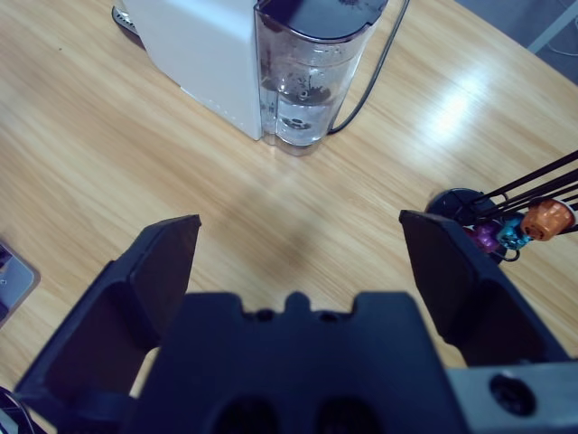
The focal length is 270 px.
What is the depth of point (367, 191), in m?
0.346
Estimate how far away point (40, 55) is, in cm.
34.2
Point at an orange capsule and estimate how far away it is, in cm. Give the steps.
Position in the image: (551, 216)
Edge pixels: (537, 203), (556, 234)
Apparent size = √((556 - 537)² + (234 - 203)²) = 36 px
Actual size ≈ 2.8 cm
Distance from the camera = focal length · actual size / apparent size = 270 · 2.8 / 36 = 21.0 cm
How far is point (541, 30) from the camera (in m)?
1.504
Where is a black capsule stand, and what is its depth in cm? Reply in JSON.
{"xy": [468, 207], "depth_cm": 33.9}
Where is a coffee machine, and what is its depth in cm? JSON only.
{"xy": [269, 63], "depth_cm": 21.9}
